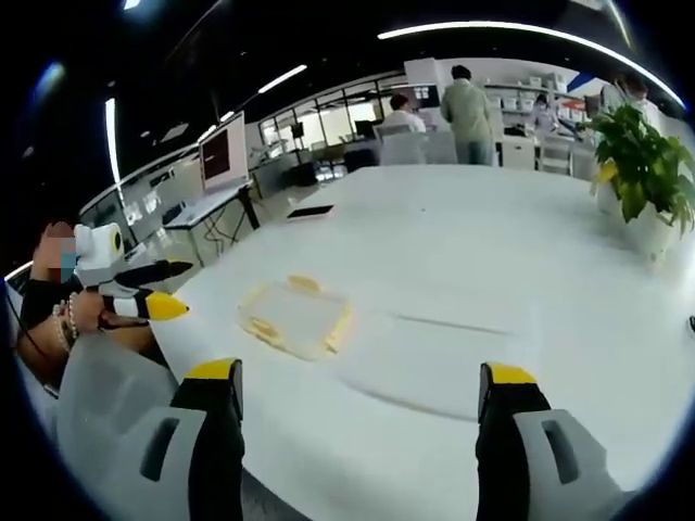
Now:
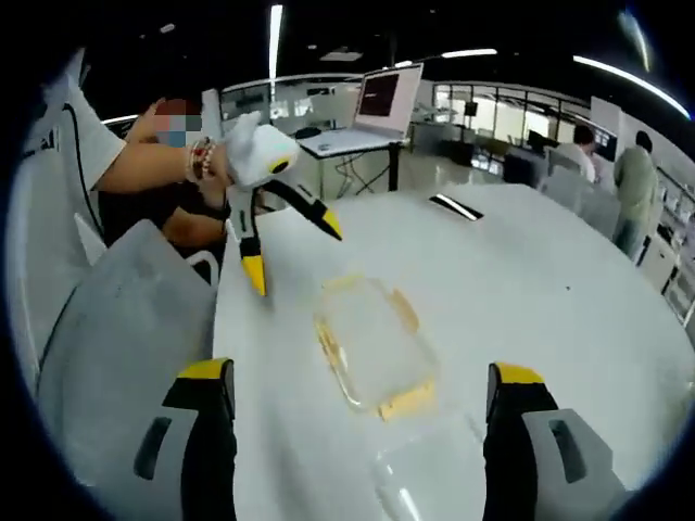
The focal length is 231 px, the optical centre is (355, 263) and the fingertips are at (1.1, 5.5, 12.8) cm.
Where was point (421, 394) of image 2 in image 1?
[346, 319]
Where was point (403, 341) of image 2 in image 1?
[315, 303]
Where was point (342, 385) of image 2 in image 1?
[293, 354]
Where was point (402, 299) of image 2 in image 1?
[297, 277]
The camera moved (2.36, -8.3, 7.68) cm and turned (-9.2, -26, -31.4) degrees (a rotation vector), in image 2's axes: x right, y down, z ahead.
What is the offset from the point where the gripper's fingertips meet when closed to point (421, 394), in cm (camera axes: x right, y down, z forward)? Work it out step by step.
In image 1: (346, 319)
Lens distortion: too large to triangulate
Depth by eye: about 20.2 cm
Right of the camera: about 6.7 cm
Down from the camera: about 13.4 cm
From the fingertips = (right, down, depth) - fingertips = (6.7, 13.4, 20.2) - (1.1, 5.5, 12.8) = (5.6, 7.9, 7.4) cm
If I closed now, would that point be between the fingertips? no
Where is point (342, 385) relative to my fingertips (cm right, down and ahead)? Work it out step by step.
In image 1: (293, 354)
Lens distortion: too large to triangulate
Depth by eye: about 21.3 cm
Right of the camera: about -1.3 cm
Down from the camera: about 12.5 cm
From the fingertips = (right, down, depth) - fingertips = (-1.3, 12.5, 21.3) - (1.1, 5.5, 12.8) = (-2.4, 7.0, 8.5) cm
If I closed now, would that point be between the fingertips? no
